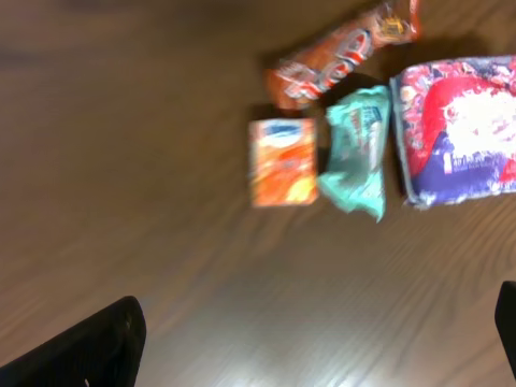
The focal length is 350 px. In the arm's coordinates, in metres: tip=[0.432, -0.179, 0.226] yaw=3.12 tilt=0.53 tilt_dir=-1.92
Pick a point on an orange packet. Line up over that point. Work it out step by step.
Orange packet: pixel (284, 138)
Where the gripper would land: (266, 246)
Offset right in the image ≈ 0.012 m
Offset up in the image ≈ 0.094 m
Image right, in the arm's axes = (cos(yaw), sin(yaw)) = (cos(3.12), sin(3.12)) = (-1.000, 0.022)
Image up, in the arm's axes = (-sin(yaw), cos(yaw)) = (-0.022, -1.000)
Move = offset right · image right + offset up · image up = 0.012 · (-1.000, 0.022) + 0.094 · (-0.022, -1.000) = (-0.014, -0.094) m
New position = tip + move = (0.432, -0.179) + (-0.014, -0.094) = (0.418, -0.273) m
Distance to move = √((-0.014)² + (-0.094)²) = 0.095 m
Lined up before the move (within 0.02 m)? 0.095 ≥ 0.02, so no
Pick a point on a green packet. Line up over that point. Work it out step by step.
Green packet: pixel (350, 183)
Where the gripper would land: (266, 246)
Offset right in the image ≈ 0.067 m
Offset up in the image ≈ 0.055 m
Image right, in the arm's axes = (cos(yaw), sin(yaw)) = (cos(3.12), sin(3.12)) = (-1.000, 0.022)
Image up, in the arm's axes = (-sin(yaw), cos(yaw)) = (-0.022, -1.000)
Move = offset right · image right + offset up · image up = 0.067 · (-1.000, 0.022) + 0.055 · (-0.022, -1.000) = (-0.068, -0.054) m
New position = tip + move = (0.432, -0.179) + (-0.068, -0.054) = (0.364, -0.233) m
Distance to move = √((-0.068)² + (-0.054)²) = 0.087 m
Lined up before the move (within 0.02 m)? 0.087 ≥ 0.02, so no
